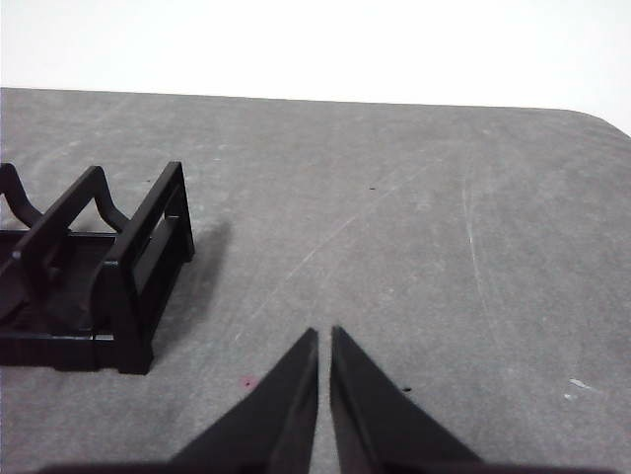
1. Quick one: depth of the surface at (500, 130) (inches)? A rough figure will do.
Approx. 24 in.
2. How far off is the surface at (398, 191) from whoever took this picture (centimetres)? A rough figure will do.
Approx. 45 cm.
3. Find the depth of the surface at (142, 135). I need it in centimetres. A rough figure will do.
Approx. 54 cm.
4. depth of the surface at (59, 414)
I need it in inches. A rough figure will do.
Approx. 9 in.
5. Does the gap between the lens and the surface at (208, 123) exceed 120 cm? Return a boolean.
False
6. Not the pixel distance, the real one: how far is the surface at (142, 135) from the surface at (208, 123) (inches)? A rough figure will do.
Approx. 3 in.
